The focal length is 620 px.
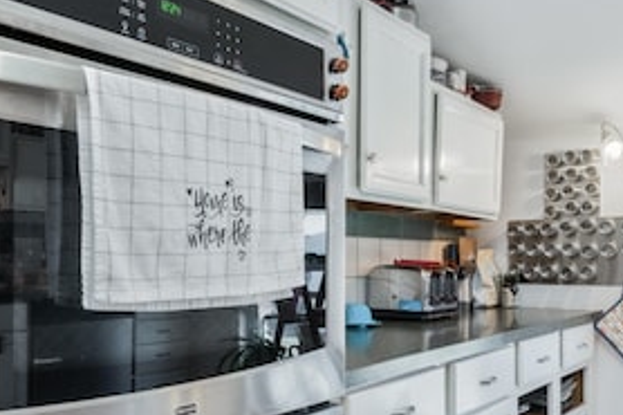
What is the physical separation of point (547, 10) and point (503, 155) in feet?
3.13

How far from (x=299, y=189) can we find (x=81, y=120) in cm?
39

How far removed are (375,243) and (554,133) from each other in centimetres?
108

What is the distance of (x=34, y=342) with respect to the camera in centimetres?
80

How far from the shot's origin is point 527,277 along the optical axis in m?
2.91

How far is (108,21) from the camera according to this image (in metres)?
0.91

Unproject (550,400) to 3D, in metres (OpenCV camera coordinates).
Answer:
(0.95, 0.77, 2.32)

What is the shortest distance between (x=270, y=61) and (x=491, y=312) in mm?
1884

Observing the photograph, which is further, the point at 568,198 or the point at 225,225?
the point at 568,198

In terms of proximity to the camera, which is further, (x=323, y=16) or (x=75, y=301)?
(x=323, y=16)

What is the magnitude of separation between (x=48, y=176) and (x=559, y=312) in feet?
7.89

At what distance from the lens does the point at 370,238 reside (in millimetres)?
2536

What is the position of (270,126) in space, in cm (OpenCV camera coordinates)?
(-6, -13, 105)

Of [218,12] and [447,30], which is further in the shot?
[447,30]

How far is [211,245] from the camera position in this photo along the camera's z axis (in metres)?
0.94

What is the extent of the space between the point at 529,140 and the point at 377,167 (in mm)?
1368

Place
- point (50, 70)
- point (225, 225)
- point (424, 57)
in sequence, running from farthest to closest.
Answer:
point (424, 57) > point (225, 225) > point (50, 70)

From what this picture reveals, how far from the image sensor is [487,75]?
8.47 feet

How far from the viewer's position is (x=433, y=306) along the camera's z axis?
2.37m

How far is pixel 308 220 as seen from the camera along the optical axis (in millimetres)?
1198

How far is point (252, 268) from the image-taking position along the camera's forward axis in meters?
1.00

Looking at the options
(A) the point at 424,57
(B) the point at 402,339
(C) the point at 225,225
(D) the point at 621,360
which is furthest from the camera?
(D) the point at 621,360

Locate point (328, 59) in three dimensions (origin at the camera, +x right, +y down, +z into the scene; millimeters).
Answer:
(41, -285, 1262)
